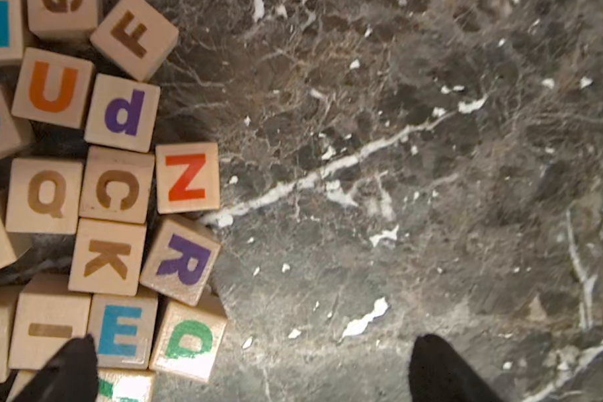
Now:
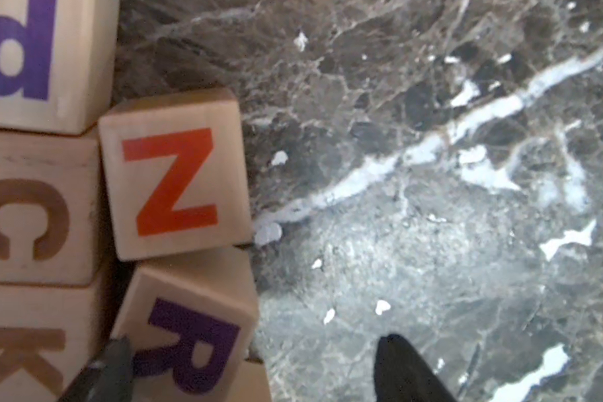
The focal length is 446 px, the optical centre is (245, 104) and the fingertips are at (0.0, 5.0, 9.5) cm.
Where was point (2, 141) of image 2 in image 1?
[113, 152]
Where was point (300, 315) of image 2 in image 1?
[241, 269]
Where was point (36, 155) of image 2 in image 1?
[127, 160]
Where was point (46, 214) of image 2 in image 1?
[128, 187]
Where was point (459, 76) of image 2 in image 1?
[325, 143]
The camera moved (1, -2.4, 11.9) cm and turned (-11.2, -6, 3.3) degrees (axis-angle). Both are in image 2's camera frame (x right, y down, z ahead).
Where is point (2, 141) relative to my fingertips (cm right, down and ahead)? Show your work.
Match in image 1: (113, 152)
Lens distortion: small
Without the rotation = (113, 152) rotated by (11.2, 6, -3.3) degrees = (163, 70)
Parallax in x = 163 - 2 = 161 px
Pixels from centre = 163 - 245 = -82 px
Depth = (focal length × move right - pixels from centre × move ahead) / parallax = (446 × 1 - (-82) × 11.9) / 161 = (446 - (-975.8)) / 161 = 1421.8 / 161 = 8.8 cm
Right of the camera = (x - centre x) × depth / focal length = (2 - 245) × 8.8 / 446 = -4.8 cm
Down from the camera = (y - centre y) × depth / focal length = (141 - 104) × 8.8 / 446 = 0.7 cm
Offset = (right, down, depth) - fingertips = (-4.8, 0.7, 8.8) - (0.0, 5.0, 9.5) = (-4.8, -4.3, -0.7) cm
Between the fingers? no
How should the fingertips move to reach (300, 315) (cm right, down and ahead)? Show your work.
Match in image 1: (241, 269)
Lens distortion: small
Without the rotation = (241, 269) rotated by (11.2, 6, -3.3) degrees = (294, 175)
Parallax in y = 175 - 315 = -140 px
Pixels from centre = 175 - 104 = 71 px
Depth = (focal length × move down - pixels from centre × move ahead) / parallax = (446 × (-2.4) - 71 × 11.9) / (-140) = (-1070.4 - 844.9) / (-140) = -1915.3 / (-140) = 13.7 cm
Right of the camera ≈ 1.7 cm
Down from the camera ≈ 6.1 cm
Offset = (right, down, depth) - fingertips = (1.7, 6.1, 13.7) - (0.0, 5.0, 9.5) = (1.7, 1.1, 4.2) cm
Between the fingers? no
